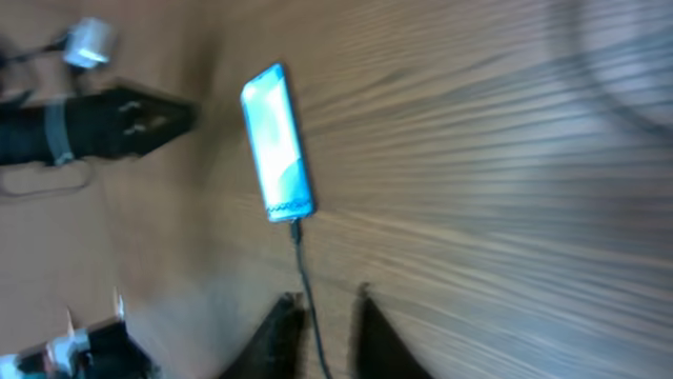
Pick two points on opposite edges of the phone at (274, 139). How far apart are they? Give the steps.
Real span: about 15.8 cm
Endpoints: (259, 74), (293, 219)
Apparent span = sqrt((293 - 259)^2 + (219 - 74)^2) = 149 px
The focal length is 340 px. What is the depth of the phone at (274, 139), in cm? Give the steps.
Depth = focal length * real span / apparent span = 340 * 15.8 / 149 = 36.1 cm
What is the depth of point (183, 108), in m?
0.345
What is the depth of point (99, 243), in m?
0.829
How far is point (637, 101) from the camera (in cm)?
18.0
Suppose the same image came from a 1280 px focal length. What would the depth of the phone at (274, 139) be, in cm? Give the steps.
Depth = focal length * real span / apparent span = 1280 * 15.8 / 149 = 135.7 cm
